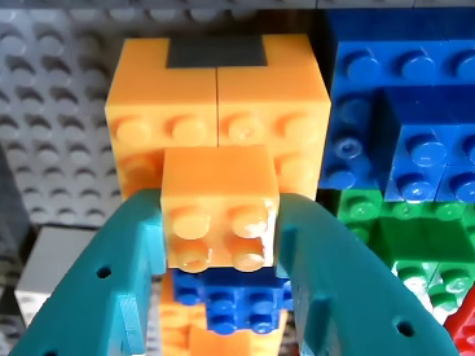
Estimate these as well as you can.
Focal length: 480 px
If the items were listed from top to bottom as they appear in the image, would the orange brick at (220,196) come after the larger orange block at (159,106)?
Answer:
yes
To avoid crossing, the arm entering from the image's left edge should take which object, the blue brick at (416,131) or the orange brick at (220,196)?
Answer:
the orange brick
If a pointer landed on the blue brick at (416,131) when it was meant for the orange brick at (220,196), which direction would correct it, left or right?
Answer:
left
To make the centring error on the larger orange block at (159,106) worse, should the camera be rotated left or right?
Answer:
right
